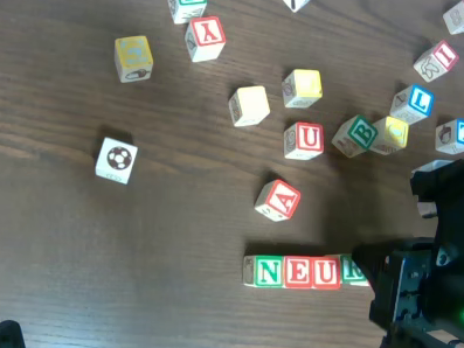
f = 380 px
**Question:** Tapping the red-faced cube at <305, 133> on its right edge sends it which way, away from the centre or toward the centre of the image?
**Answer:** toward the centre

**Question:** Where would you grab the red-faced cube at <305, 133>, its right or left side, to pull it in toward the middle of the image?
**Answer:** left

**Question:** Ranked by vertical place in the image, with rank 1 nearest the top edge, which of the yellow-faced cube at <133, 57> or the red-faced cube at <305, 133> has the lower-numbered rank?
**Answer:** the yellow-faced cube

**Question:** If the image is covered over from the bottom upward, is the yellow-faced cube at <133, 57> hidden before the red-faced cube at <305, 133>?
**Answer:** no

